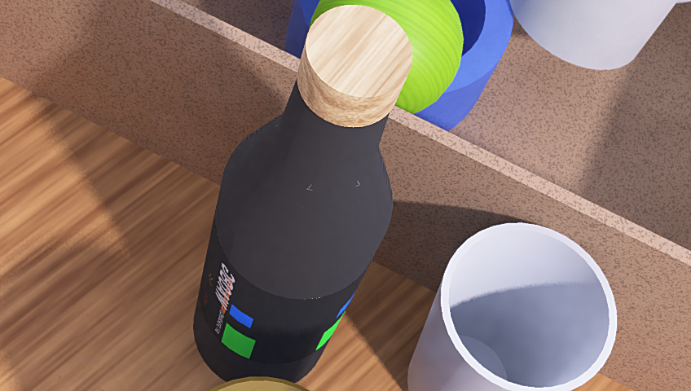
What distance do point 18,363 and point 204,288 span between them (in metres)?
0.095

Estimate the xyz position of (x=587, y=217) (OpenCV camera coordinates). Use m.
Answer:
(0.091, 0.008, 0.454)

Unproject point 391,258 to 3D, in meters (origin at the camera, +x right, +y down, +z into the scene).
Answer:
(0.021, 0.029, 0.551)

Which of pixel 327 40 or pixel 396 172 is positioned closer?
pixel 327 40

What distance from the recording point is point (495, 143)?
0.597 metres

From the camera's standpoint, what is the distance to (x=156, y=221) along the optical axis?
0.550 metres

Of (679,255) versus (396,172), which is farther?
(396,172)

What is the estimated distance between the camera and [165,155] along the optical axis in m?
0.561

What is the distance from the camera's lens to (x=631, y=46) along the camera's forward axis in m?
0.560

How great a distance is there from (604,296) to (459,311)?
0.080 metres

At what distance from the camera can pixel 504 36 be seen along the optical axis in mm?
567

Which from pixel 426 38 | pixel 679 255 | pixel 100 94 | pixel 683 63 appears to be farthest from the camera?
pixel 683 63

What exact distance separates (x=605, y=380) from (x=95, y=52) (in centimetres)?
27.3

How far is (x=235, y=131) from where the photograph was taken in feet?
1.689

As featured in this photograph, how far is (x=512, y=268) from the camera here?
49.4cm

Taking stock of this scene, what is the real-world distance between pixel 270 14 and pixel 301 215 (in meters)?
0.245

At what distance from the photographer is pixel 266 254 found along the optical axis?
15.70 inches
